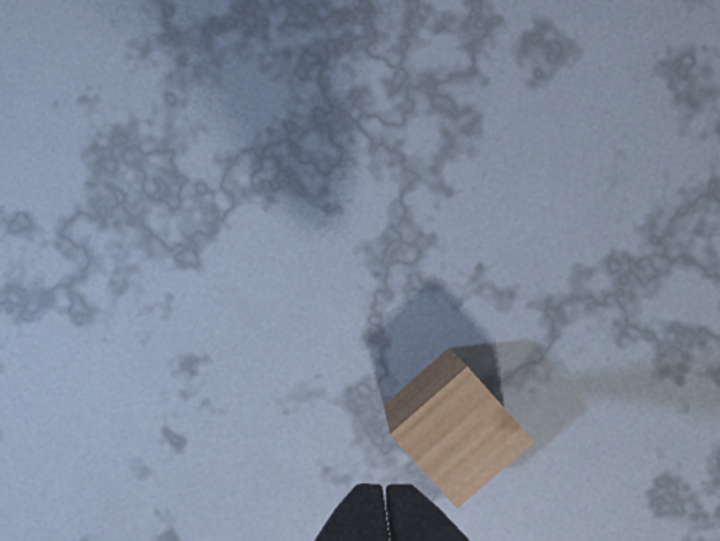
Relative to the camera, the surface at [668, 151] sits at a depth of 231 mm.
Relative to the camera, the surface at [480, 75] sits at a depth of 228 mm.
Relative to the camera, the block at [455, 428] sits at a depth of 196 mm.
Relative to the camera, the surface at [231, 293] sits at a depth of 229 mm.
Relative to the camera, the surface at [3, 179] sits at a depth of 225 mm.
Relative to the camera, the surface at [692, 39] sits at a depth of 229 mm.
